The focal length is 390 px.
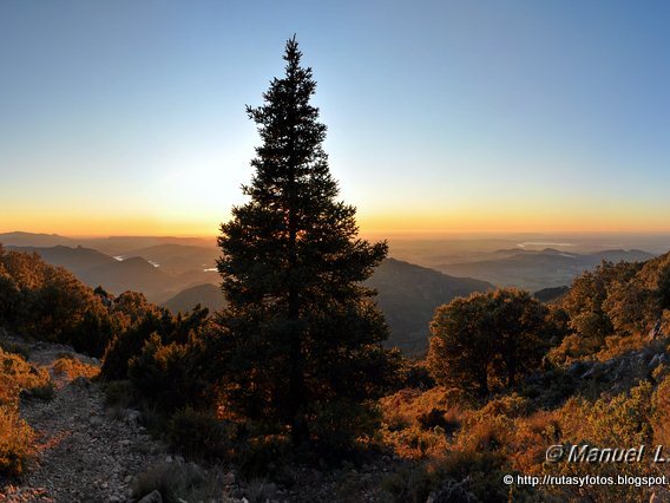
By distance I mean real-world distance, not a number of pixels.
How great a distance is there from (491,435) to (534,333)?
61.0ft

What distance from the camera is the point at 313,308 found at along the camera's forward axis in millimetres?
12683

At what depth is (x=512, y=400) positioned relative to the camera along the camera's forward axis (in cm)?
1639

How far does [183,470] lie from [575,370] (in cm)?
1863

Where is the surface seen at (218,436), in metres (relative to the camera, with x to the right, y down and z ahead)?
(-3.36, 5.33, 11.27)

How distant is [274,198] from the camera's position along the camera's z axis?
13028 millimetres

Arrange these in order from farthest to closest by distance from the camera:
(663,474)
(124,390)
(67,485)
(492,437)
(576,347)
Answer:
(576,347), (124,390), (492,437), (67,485), (663,474)

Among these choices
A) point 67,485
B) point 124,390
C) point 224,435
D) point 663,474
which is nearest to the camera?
point 663,474

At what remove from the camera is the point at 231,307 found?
1303cm

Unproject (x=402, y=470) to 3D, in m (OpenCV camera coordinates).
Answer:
(1.72, 5.54, 9.86)

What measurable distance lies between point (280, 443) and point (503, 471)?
6.92 m

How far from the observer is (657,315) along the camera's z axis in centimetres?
2340

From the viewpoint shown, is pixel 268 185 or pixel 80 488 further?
pixel 268 185

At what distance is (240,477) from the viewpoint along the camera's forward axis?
10135 millimetres

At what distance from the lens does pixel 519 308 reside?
25873 millimetres

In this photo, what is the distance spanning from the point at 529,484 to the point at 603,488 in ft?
5.47

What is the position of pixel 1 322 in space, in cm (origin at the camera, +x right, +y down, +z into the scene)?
(-2426, 518, 2842)

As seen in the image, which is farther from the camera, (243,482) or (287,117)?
(287,117)

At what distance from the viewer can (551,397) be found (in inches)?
666

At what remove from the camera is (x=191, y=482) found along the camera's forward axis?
28.0 feet

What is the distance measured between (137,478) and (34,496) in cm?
174

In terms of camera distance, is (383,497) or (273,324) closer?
(383,497)

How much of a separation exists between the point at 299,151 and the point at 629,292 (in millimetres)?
25442
